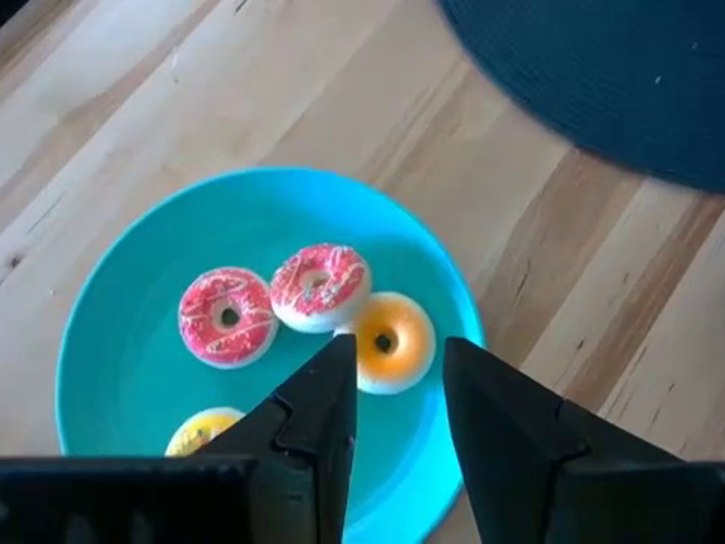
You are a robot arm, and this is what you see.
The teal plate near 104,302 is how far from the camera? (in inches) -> About 9.9 in
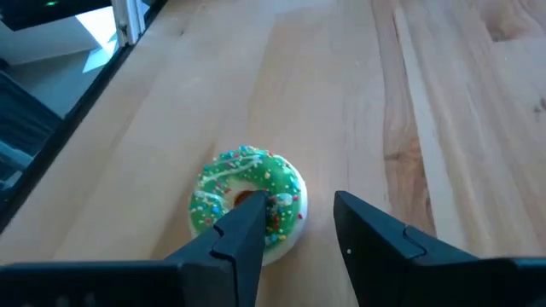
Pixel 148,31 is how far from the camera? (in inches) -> About 10.7 in
